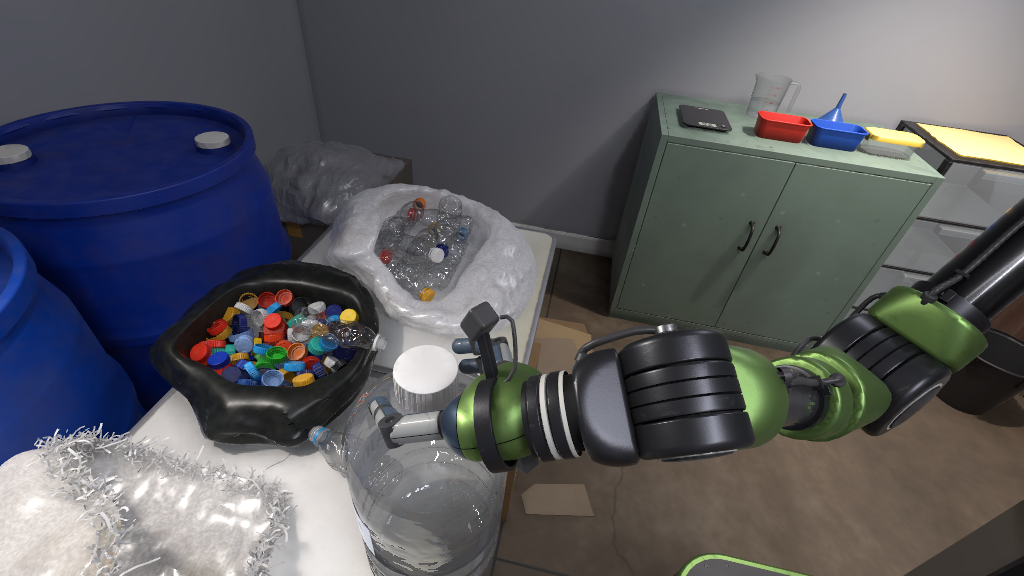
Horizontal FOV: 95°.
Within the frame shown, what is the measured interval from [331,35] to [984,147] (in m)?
2.596

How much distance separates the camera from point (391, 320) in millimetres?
1001

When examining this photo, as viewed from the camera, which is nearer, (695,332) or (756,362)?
(695,332)

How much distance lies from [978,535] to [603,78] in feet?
5.973

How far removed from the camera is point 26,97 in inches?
44.91

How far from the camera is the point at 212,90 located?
66.40 inches

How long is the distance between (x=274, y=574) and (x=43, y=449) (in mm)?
320

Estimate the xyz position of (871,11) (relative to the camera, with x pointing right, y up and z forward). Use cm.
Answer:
(128.1, 98.6, 167.4)

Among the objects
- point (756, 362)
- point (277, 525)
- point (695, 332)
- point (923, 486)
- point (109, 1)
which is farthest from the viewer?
point (923, 486)

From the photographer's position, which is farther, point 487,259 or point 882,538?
point 882,538

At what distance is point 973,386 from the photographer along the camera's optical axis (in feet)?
5.875

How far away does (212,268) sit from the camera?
1.037 meters

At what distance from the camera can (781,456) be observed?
1.639 meters

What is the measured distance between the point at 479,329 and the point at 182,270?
0.947 m

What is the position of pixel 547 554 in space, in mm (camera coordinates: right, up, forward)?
(100, -752, 1325)

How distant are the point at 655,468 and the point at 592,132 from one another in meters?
1.428

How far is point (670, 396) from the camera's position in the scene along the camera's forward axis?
0.279m

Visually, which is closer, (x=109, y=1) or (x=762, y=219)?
(x=109, y=1)

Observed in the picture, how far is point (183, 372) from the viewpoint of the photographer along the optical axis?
0.748m

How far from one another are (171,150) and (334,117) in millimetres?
1363

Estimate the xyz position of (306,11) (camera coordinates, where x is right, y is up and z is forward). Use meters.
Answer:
(-0.899, 1.210, 2.055)

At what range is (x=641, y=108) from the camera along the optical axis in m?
2.026

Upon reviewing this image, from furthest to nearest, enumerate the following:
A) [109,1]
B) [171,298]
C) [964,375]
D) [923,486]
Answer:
[964,375]
[923,486]
[109,1]
[171,298]
